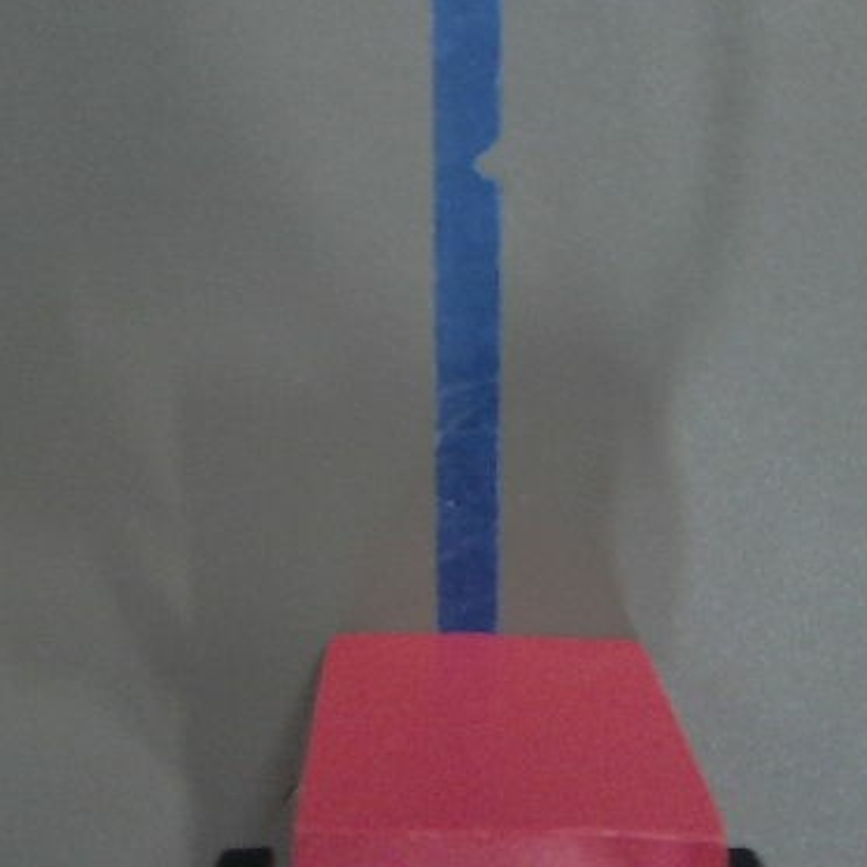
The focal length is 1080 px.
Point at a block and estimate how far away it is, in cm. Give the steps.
Pixel: (464, 749)
Opposite edges: (308, 750), (691, 750)
Apparent size = 691 - 308 = 383 px
Real size ≈ 4.9 cm
Distance = focal length * real size / apparent size = 1080 * 4.9 / 383 = 13.8 cm
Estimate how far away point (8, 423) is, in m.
0.17
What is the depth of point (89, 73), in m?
0.16
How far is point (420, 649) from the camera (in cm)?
16.8
